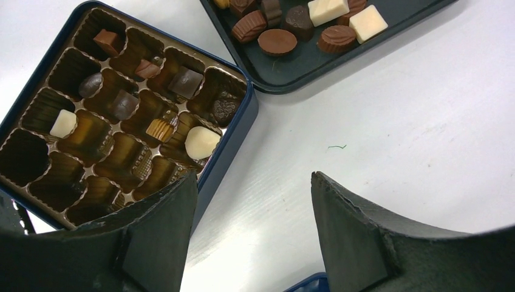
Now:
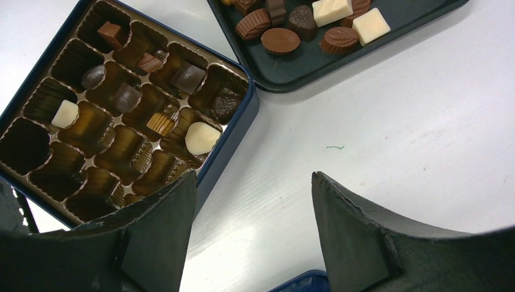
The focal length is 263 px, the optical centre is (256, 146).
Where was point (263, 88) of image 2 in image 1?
[261, 90]
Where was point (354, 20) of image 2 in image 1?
[350, 18]
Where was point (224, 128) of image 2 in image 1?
[224, 131]
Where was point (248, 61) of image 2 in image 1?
[245, 63]
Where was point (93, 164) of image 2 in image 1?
[92, 173]
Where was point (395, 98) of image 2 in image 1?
[395, 94]
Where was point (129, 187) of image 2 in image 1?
[130, 195]
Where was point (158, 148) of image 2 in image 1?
[158, 154]
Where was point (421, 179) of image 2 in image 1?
[426, 176]
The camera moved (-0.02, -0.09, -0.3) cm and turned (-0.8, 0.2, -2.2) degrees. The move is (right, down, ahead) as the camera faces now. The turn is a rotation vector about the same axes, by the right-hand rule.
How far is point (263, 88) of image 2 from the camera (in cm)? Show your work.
Same point in image 1: (261, 90)
Lens distortion: small
With the camera's turn undone = (261, 90) rotated by (0.8, -0.2, 2.2) degrees = (262, 86)
Parallax in y = 86 - 88 = -2 px, too small to triangulate
Depth: about 24.7 cm
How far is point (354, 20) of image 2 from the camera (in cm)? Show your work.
Same point in image 1: (350, 18)
Lens distortion: small
With the camera's turn undone = (350, 18) rotated by (0.8, -0.2, 2.2) degrees = (355, 17)
Parallax in y = 17 - 20 = -3 px, too small to triangulate
Depth: about 25.2 cm
